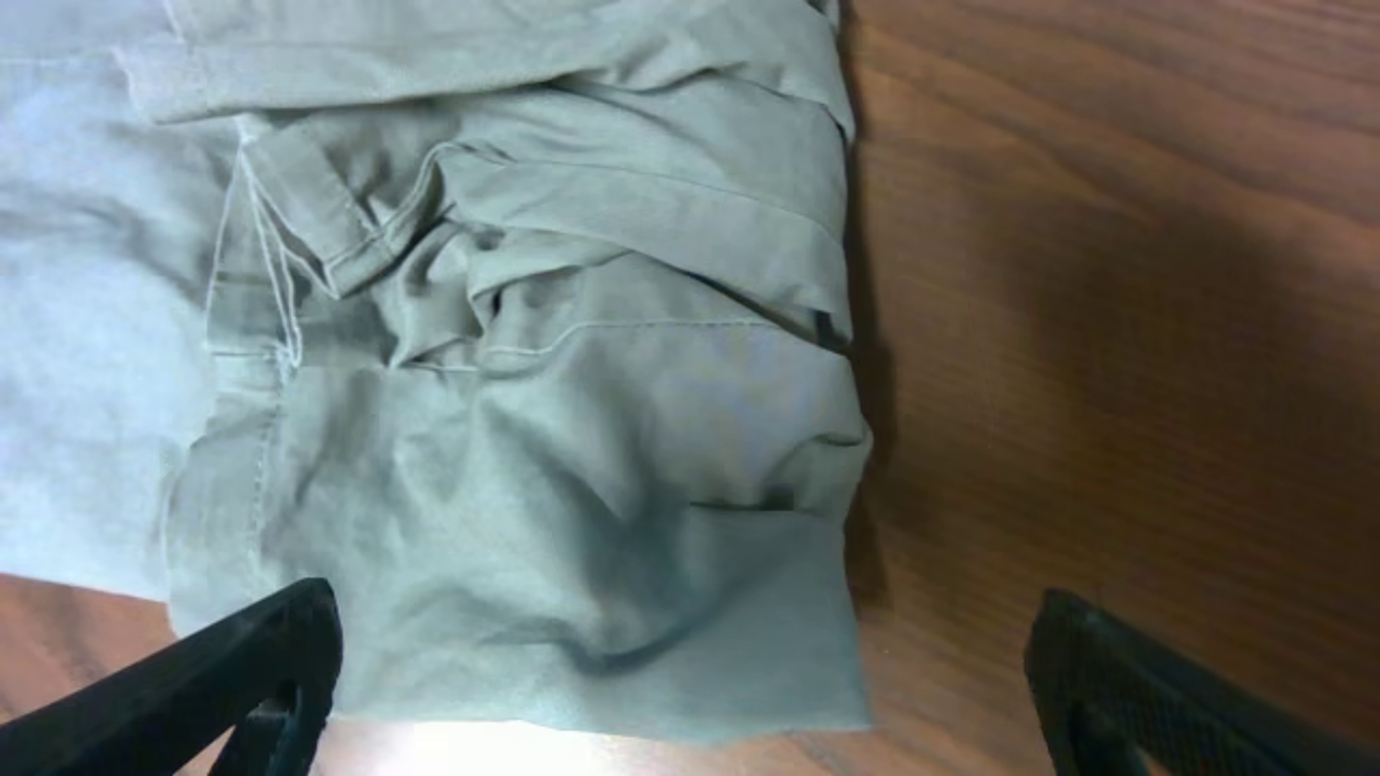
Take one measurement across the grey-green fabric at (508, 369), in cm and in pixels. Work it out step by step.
Real size ~ 17.0 cm
Endpoints: (216, 369), (848, 369)
Size in the image = 848 - 216 = 632 px
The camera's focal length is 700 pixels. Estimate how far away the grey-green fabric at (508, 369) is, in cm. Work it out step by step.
Depth = focal length * real size / size in the image = 700 * 17.0 / 632 = 18.8 cm
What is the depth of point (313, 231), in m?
0.197
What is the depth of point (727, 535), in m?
0.171
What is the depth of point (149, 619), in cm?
20.3
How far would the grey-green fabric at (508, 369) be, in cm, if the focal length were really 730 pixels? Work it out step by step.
Depth = focal length * real size / size in the image = 730 * 17.0 / 632 = 19.6 cm
